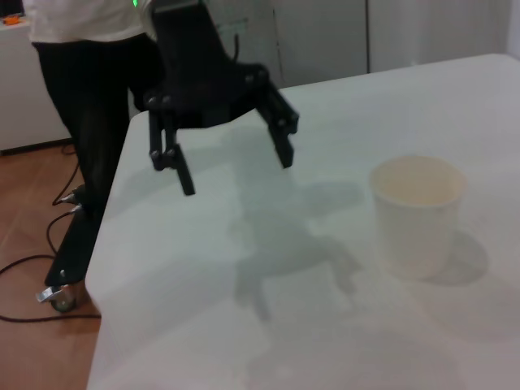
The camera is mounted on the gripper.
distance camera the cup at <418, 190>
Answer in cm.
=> ~42.2 centimeters
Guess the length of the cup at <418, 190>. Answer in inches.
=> ~4.0 inches
